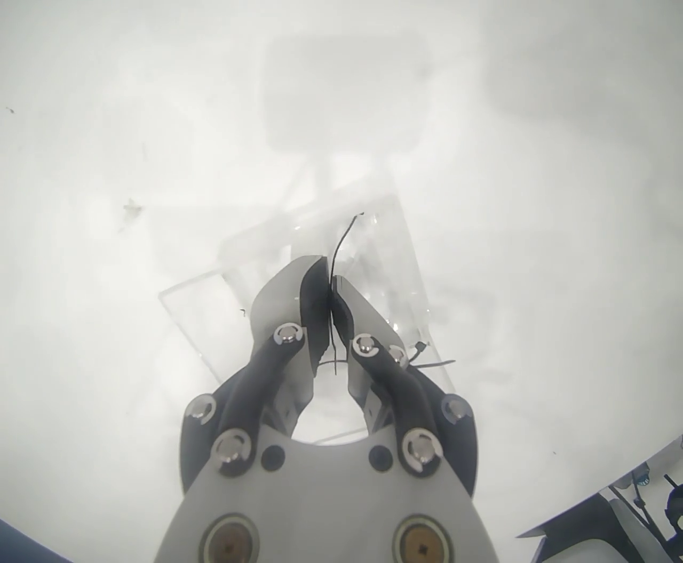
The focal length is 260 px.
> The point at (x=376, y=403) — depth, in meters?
0.072 m.
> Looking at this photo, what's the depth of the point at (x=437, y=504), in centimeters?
5.6 cm.
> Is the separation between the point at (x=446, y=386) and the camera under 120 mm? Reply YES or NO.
NO.
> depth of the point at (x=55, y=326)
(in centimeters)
15.3 cm.
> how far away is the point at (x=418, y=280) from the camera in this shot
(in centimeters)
13.5 cm.
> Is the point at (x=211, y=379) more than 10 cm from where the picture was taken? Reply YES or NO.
YES.
